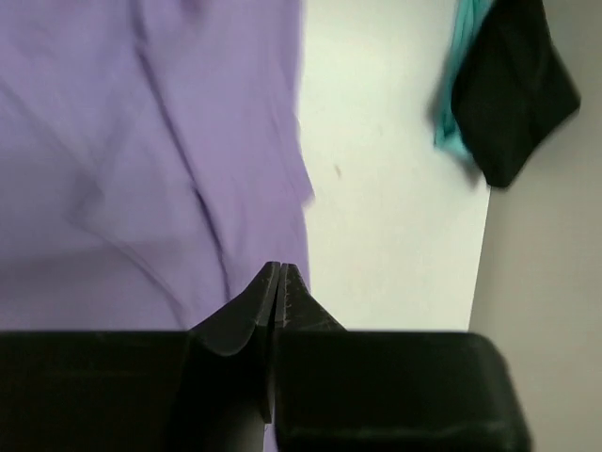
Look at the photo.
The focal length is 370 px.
need distance the black shirt located at [517, 85] to the surface at [201, 249] Answer: 43.8 cm.
Pick the farther one: the surface at [532, 405] or the surface at [414, 57]. Answer: The surface at [532, 405].
Now find how far the surface at [414, 57] is from the surface at [228, 141]. Answer: 25.3 cm.
